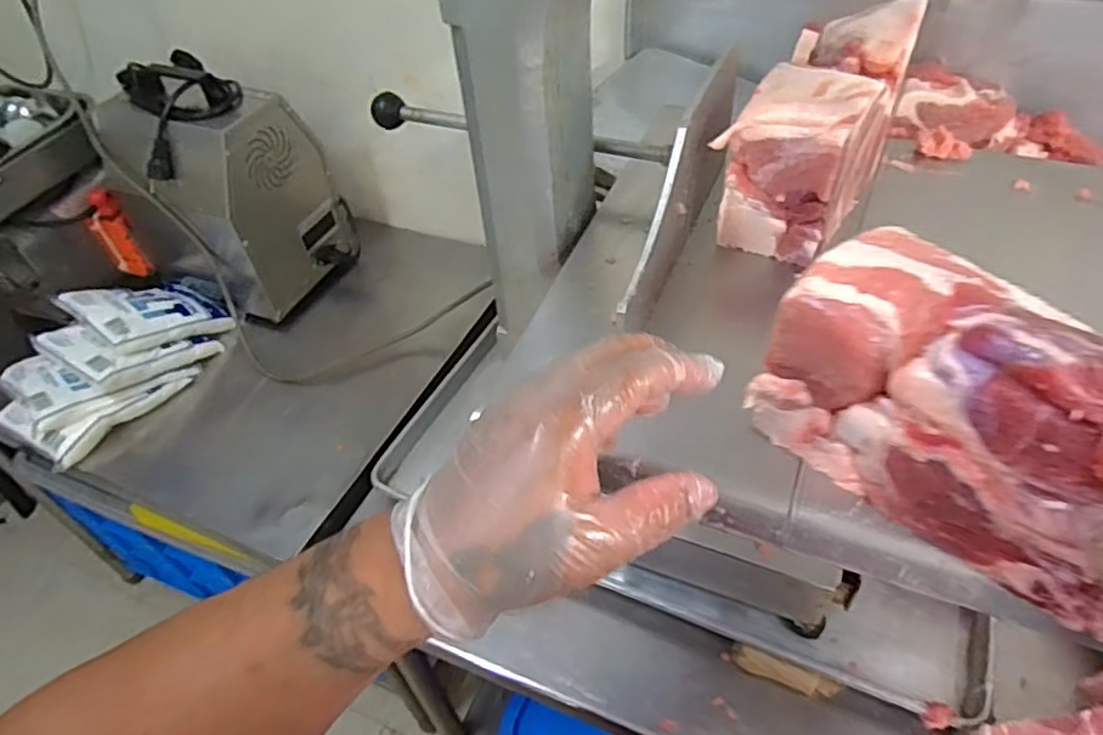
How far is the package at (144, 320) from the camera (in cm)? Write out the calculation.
Endpoints: (73, 319), (228, 313)
True span ≈ 22.9 cm
Span in the image = √((228 − 73)² + (319 − 313)²) = 155 px
Focal length ≈ 680 px
Distance = focal length × true span ÷ span in the image = 680 × 22.9 ÷ 155 = 100.5 cm
